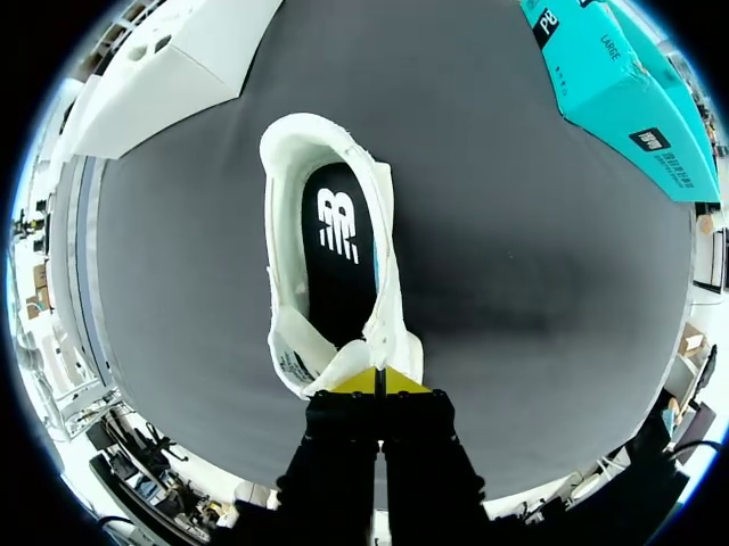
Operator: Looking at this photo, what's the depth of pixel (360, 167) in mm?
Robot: 117 millimeters.
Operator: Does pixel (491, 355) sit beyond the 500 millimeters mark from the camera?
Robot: No.
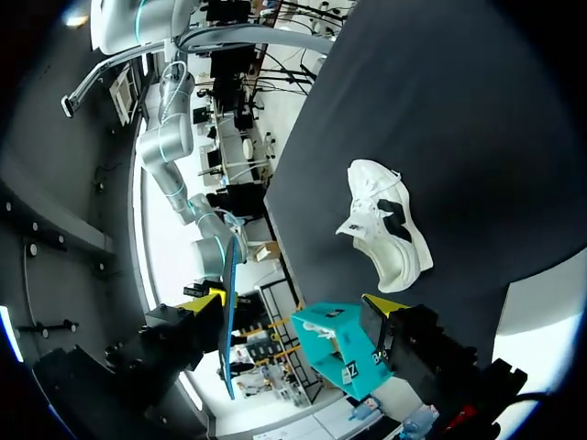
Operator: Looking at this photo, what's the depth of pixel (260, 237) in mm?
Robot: 3529 millimeters.
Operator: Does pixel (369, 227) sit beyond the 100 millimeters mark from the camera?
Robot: Yes.
